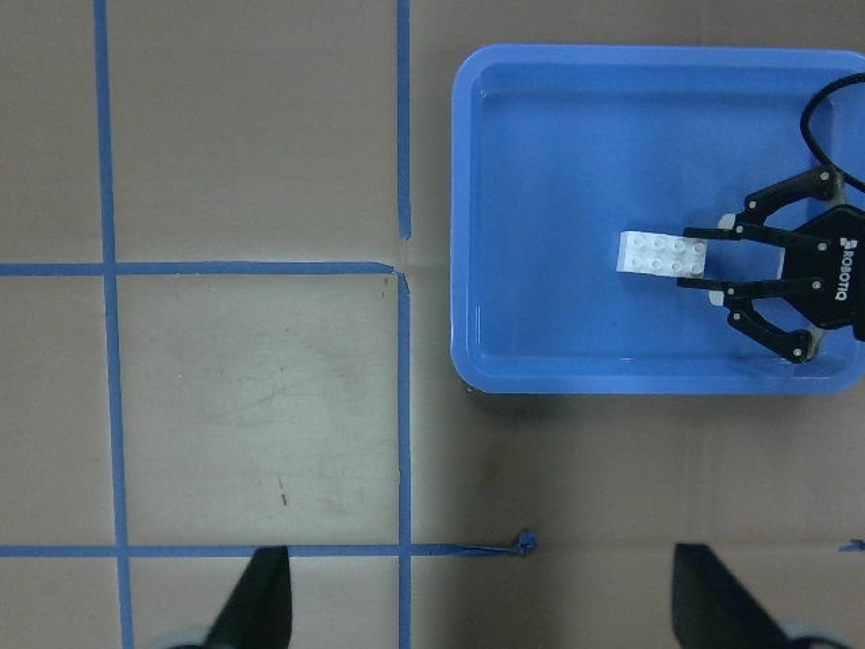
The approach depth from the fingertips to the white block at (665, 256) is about 345 mm.
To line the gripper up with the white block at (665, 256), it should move 165 mm right and 75 mm up.
